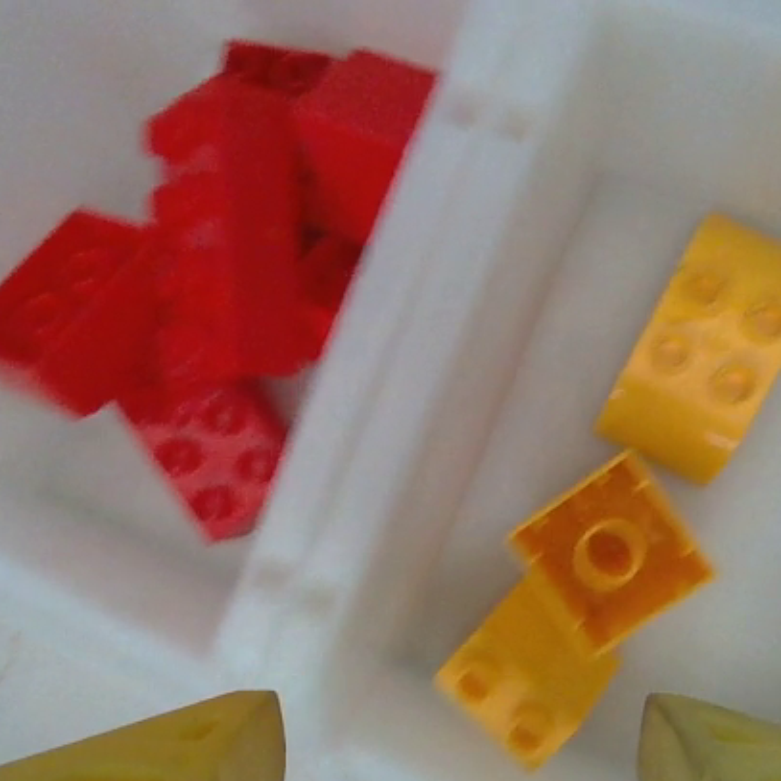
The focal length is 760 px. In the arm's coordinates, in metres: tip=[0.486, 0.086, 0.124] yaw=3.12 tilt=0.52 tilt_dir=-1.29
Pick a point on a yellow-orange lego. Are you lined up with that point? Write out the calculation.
Yellow-orange lego: pixel (520, 680)
Spot straight below the gripper: (519, 614)
Offset right in the image ≈ 0.000 m
Offset up in the image ≈ -0.014 m
Image right, in the arm's axes = (cos(yaw), sin(yaw)) = (cos(3.12), sin(3.12)) = (-1.000, 0.022)
Image up, in the arm's axes = (-sin(yaw), cos(yaw)) = (-0.022, -1.000)
Move = offset right × image right + offset up × image up = 0.000 × (-1.000, 0.022) + (-0.014) × (-0.022, -1.000) = (0.000, 0.014) m
New position = tip + move = (0.486, 0.086) + (0.000, 0.014) = (0.486, 0.100) m
Distance to move = √(0.000² + 0.014²) = 0.014 m
Lined up (within 0.02 m)? 0.014 < 0.02, so yes
